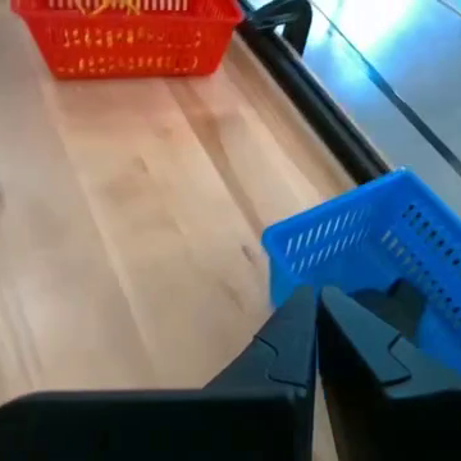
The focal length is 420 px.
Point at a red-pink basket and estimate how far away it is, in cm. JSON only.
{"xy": [124, 31], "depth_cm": 29.0}
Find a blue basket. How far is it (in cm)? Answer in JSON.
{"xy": [441, 295], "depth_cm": 25.5}
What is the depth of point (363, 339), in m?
0.07
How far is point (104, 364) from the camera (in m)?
0.20
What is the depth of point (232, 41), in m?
0.39
